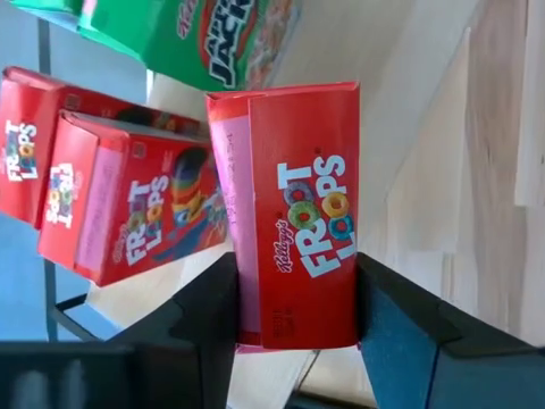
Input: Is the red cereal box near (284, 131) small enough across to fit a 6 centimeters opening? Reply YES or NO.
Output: YES.
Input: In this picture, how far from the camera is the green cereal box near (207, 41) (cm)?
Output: 17.4 centimeters.
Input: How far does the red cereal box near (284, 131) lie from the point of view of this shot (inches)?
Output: 3.5 inches.
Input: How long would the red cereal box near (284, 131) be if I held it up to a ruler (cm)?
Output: 6.4 centimeters.
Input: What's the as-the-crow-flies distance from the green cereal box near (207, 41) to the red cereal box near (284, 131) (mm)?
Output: 110 millimeters.
